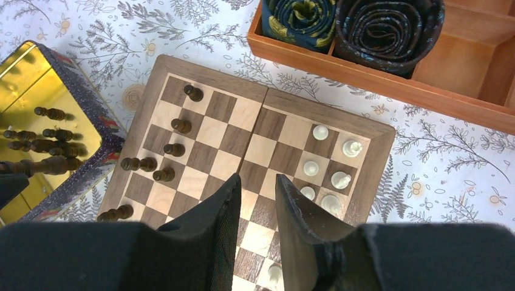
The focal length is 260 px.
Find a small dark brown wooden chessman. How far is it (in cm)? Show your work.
Position in the image: (120, 213)
Endpoints: (96, 218), (133, 209)
Span in pixels = sqrt((133 - 96)**2 + (218 - 209)**2) = 38 px
Physical span ~ 4.1 cm
Distance = focal length * physical span / span in pixels = 260 * 4.1 / 38 = 28.1 cm
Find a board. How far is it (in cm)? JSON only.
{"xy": [249, 139], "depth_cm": 29.1}
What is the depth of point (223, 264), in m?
0.080
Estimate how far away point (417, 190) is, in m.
0.287
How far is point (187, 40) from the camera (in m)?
0.337
